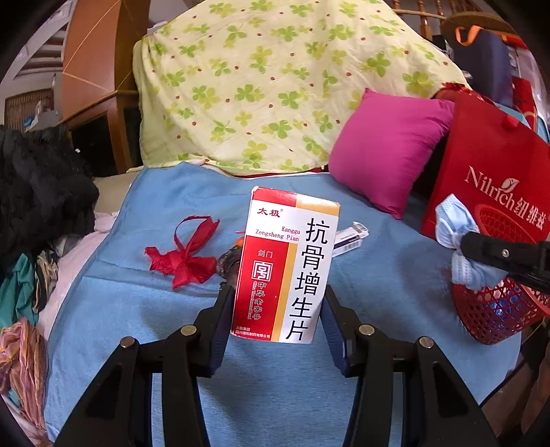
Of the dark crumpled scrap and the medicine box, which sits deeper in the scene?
the dark crumpled scrap
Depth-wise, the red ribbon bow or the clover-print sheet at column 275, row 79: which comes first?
the red ribbon bow
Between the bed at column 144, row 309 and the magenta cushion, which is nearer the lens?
the bed
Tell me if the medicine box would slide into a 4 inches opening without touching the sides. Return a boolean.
true
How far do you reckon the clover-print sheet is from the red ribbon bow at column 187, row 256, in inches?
35.4 inches
